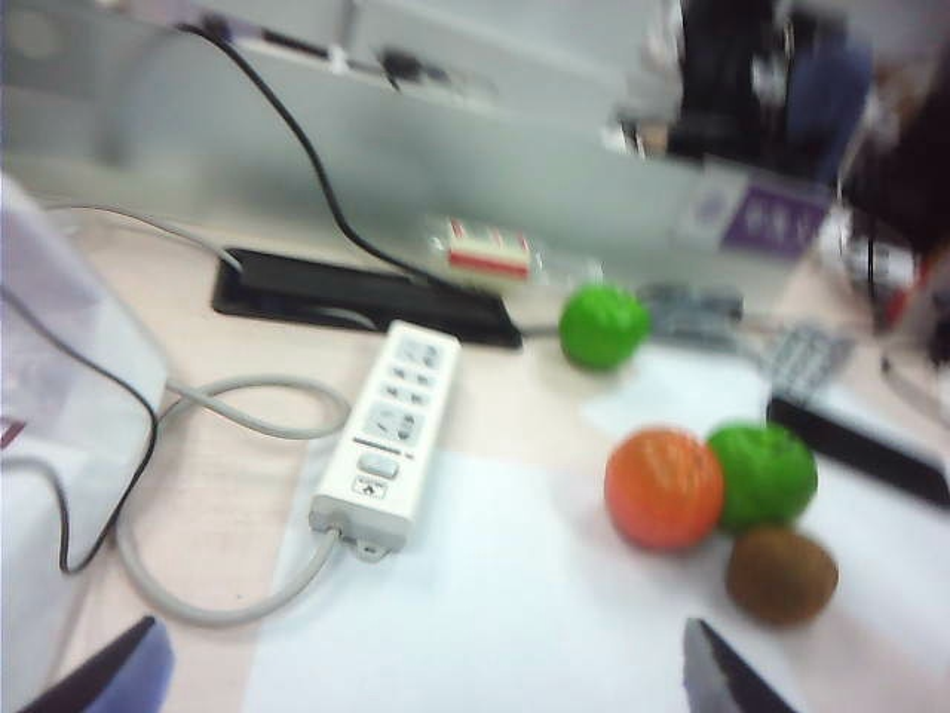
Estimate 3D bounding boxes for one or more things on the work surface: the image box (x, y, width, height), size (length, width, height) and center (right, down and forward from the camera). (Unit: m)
1. white power strip: [310, 321, 150, 239]; [0.186, 0.054, 0.038]; [-0.052, 0.046, 0.445] m

